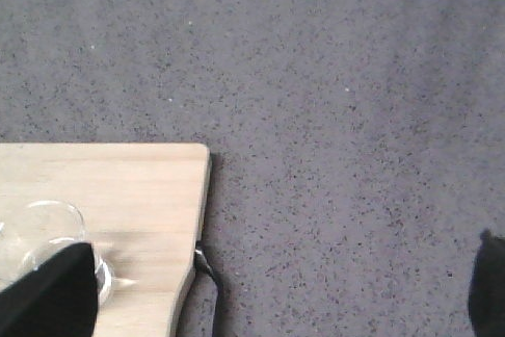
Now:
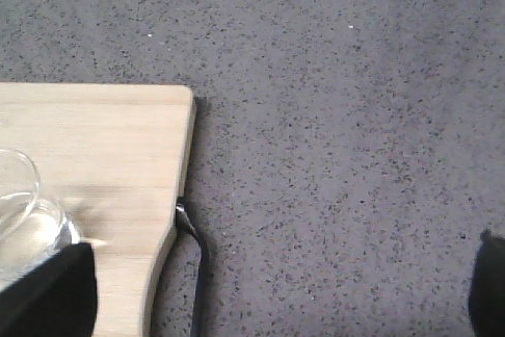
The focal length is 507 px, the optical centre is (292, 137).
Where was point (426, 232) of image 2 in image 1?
[417, 270]
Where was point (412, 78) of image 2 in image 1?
[402, 134]
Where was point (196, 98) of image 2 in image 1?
[212, 154]
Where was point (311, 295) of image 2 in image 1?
[315, 328]
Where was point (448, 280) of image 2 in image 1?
[437, 312]
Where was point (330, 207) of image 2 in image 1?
[331, 249]
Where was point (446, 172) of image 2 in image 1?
[433, 216]
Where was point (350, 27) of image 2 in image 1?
[347, 90]
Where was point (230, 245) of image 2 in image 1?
[242, 284]
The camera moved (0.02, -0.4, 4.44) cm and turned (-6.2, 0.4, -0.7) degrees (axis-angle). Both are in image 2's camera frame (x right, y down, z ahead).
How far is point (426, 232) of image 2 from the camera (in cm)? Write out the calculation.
Same point in image 1: (417, 270)
Lens distortion: small
Without the rotation = (417, 270) rotated by (6.2, -0.4, 0.7) degrees = (409, 214)
Shift in y = 214 - 232 = -18 px
Pixels from centre = 214 - 137 = 77 px
Depth = (focal length × move down - pixels from centre × move ahead) / shift = (507 × (-0.4) - 77 × 4.44) / (-18) = (-202.8 - 341.88) / (-18) = -544.68 / (-18) = 30.3 cm
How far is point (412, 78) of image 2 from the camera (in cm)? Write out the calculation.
Same point in image 1: (402, 134)
Lens distortion: small
Without the rotation = (402, 134) rotated by (6.2, -0.4, 0.7) degrees = (399, 80)
Shift in x = 399 - 412 = -13 px
Pixels from centre = 399 - 292 = 107 px
Depth = (focal length × move right - pixels from centre × move ahead) / shift = (507 × 0.02 - 107 × 4.44) / (-13) = (10.14 - 475.08) / (-13) = -464.94 / (-13) = 35.8 cm
